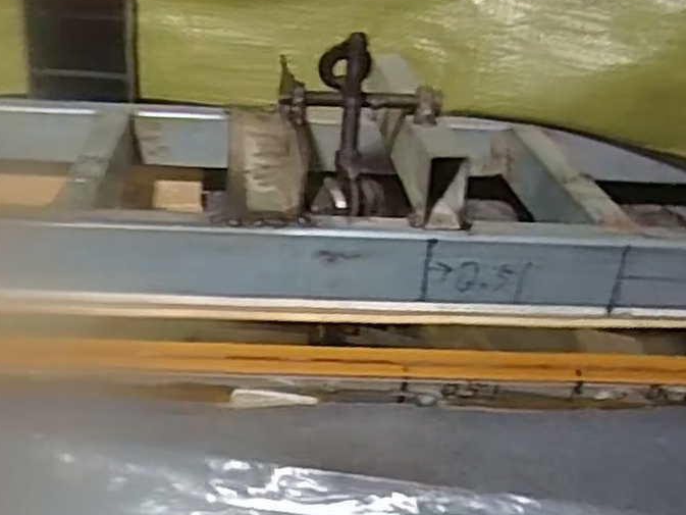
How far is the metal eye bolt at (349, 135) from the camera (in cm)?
40.9
